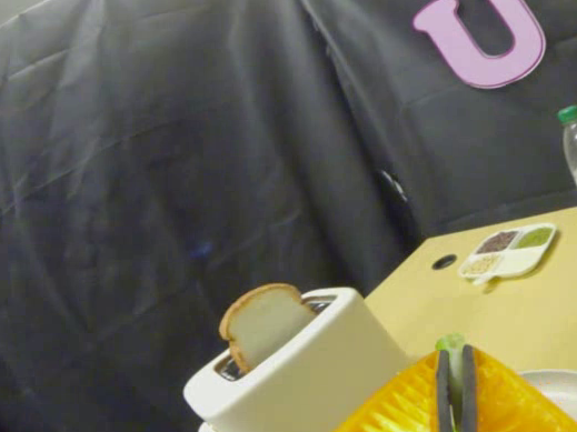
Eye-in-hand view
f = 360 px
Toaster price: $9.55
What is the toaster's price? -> The toaster's price is $9.55.
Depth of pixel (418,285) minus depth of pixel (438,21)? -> Approx. -12.1 cm.
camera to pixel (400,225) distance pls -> Approx. 107.0 cm.
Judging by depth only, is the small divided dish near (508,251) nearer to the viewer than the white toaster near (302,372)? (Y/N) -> N.
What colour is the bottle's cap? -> The bottle's cap is green.
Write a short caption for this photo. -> A slice of bread sticks out of a white toaster on a tilted tabletop, with a dark sheet hanging behind.
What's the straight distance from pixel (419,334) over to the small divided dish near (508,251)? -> Approx. 23.0 cm.
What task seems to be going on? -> Making toast
